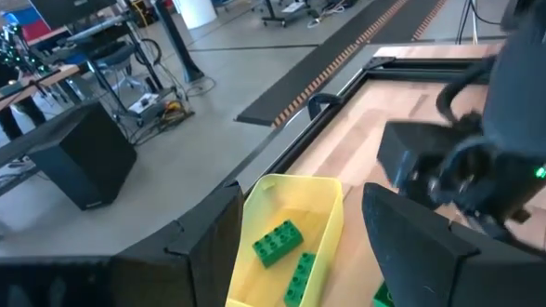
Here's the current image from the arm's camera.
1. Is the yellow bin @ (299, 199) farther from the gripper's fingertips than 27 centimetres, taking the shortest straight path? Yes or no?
Yes.
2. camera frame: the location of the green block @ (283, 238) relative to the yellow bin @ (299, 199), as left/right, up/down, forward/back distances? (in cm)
Left 2.4 centimetres, then down 4.3 centimetres, then back 4.7 centimetres.
